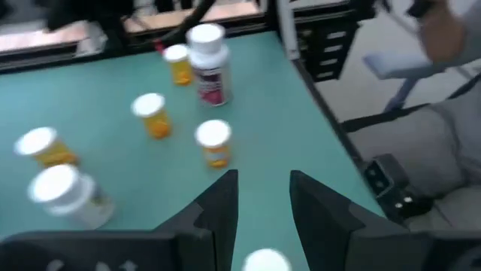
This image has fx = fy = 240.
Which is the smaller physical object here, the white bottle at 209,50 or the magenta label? the magenta label
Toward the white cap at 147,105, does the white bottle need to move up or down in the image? down
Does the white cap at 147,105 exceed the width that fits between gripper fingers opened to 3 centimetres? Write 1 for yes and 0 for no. 1
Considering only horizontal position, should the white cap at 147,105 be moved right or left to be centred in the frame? right
